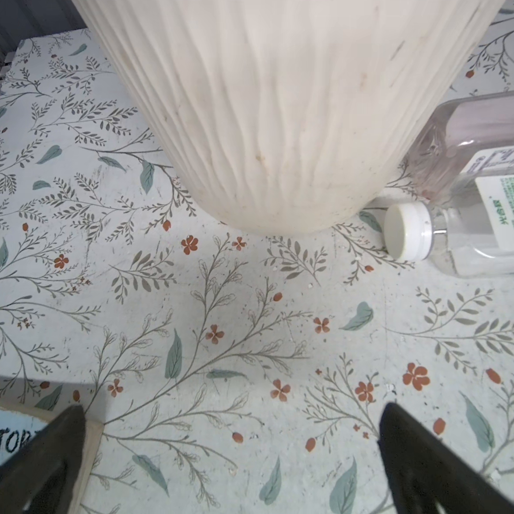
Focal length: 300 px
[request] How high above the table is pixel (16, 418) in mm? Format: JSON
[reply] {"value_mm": 29}
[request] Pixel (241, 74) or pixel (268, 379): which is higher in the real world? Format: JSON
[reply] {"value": "pixel (241, 74)"}
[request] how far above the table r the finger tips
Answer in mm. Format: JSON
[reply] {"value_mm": 132}
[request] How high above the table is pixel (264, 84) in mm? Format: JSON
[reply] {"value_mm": 152}
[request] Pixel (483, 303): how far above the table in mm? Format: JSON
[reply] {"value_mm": 0}
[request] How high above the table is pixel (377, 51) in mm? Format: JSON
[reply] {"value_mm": 157}
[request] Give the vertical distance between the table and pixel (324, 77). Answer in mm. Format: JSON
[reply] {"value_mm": 151}
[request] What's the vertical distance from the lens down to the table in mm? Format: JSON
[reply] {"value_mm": 238}
